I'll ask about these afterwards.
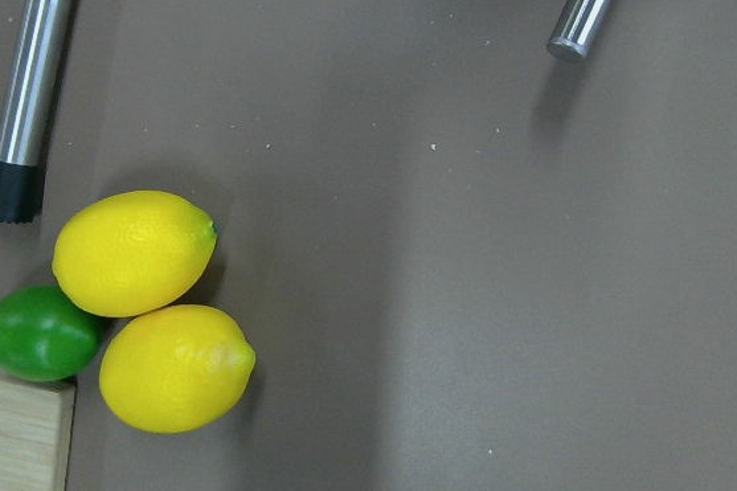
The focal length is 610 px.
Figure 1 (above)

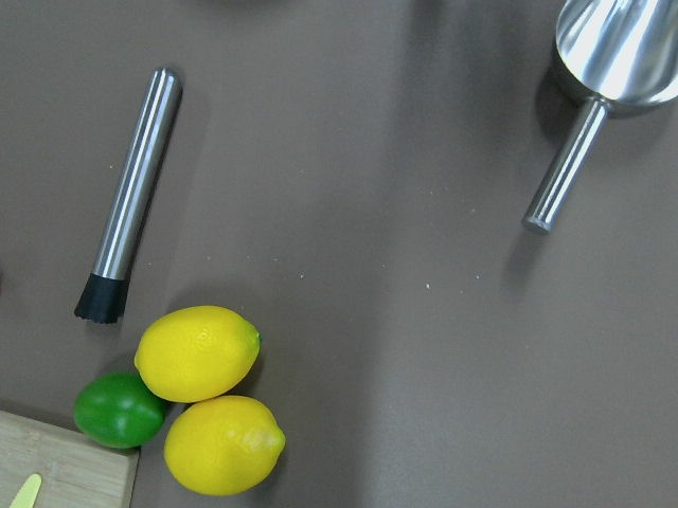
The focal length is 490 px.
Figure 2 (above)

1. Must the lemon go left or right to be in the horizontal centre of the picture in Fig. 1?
right
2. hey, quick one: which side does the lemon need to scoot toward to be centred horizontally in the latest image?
right
